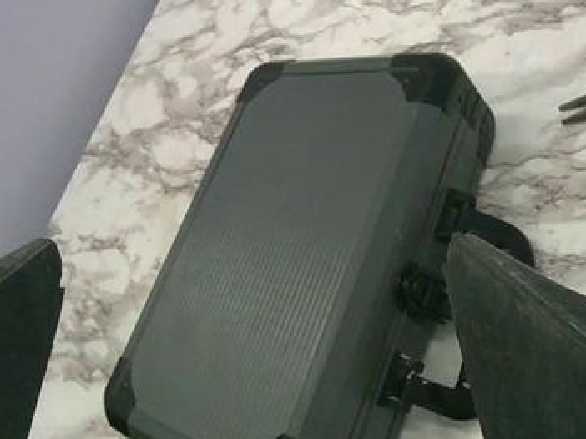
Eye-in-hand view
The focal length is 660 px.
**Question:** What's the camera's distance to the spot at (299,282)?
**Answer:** Roughly 44.8 cm

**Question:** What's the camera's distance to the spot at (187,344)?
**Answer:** Roughly 48.5 cm

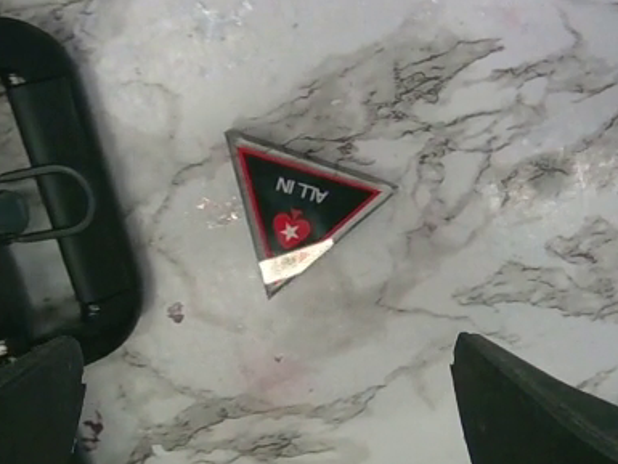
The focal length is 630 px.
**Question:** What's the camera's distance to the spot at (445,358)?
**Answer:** Roughly 27.1 cm

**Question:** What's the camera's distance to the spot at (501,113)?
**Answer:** Roughly 23.9 cm

